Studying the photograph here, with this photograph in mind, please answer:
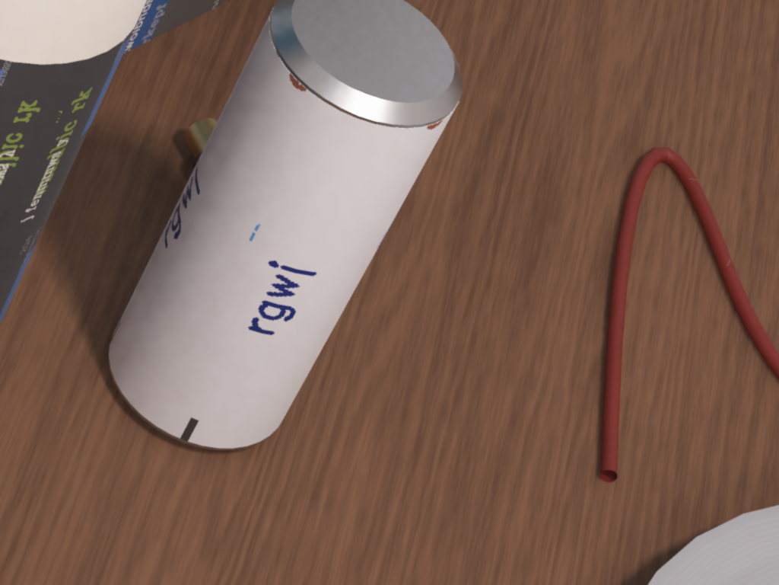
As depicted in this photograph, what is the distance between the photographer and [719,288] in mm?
1020

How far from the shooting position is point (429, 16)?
3.482 feet

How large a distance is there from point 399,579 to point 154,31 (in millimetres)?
213

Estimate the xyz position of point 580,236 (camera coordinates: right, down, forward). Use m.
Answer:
(0.061, -0.018, 1.010)

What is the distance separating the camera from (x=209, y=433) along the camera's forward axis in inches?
34.10

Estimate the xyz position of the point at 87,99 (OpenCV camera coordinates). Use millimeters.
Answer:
(-71, -45, 747)

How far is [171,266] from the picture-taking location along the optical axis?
84.5 cm

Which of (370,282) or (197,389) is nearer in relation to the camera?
(197,389)

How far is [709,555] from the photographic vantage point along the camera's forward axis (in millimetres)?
896

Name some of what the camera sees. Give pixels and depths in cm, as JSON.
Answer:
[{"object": "can", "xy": [282, 216], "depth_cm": 81.4}]

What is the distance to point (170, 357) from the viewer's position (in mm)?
854

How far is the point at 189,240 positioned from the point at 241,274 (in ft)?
0.060

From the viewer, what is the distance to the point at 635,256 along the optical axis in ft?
3.328

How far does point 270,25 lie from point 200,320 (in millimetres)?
87

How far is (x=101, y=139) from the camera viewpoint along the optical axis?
95.1 cm

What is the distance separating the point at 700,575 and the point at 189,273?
0.172 meters

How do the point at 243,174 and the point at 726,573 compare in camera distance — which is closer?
the point at 243,174

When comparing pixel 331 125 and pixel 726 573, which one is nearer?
pixel 331 125
